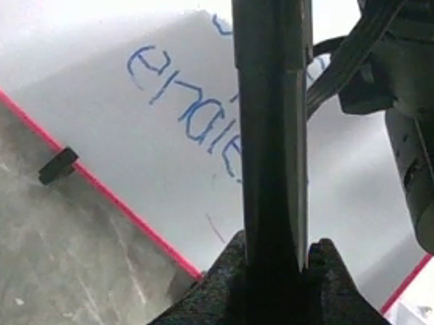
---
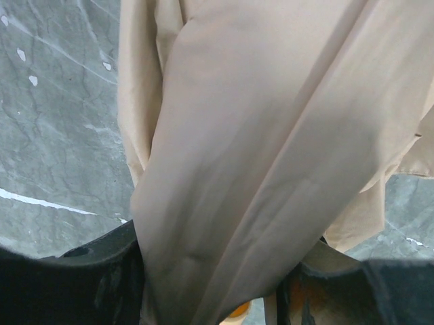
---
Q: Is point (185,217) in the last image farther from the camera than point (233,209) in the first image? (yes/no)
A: No
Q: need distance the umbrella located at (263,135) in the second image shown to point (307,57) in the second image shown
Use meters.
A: Approx. 0.023 m
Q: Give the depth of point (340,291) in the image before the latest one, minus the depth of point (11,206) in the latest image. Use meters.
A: -0.066 m
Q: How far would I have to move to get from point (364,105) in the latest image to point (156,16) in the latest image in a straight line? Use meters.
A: Approx. 0.080 m
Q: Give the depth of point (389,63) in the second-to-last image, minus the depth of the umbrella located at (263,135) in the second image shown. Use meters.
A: 0.138 m
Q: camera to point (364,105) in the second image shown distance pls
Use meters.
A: Approx. 0.078 m
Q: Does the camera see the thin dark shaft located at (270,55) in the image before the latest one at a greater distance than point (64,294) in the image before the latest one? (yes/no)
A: No
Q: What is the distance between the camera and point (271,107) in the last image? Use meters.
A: Approx. 0.077 m
